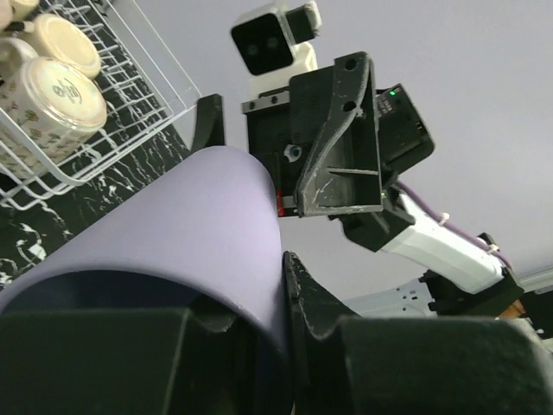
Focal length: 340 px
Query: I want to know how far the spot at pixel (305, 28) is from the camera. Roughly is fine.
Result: I'd estimate 0.25m.
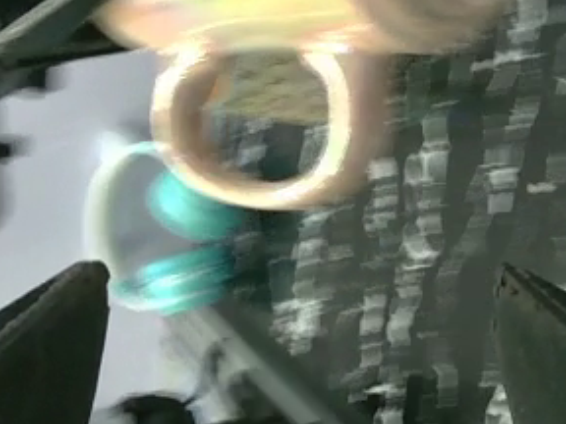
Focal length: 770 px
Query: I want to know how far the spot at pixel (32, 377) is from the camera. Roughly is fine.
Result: I'd estimate 0.11m.
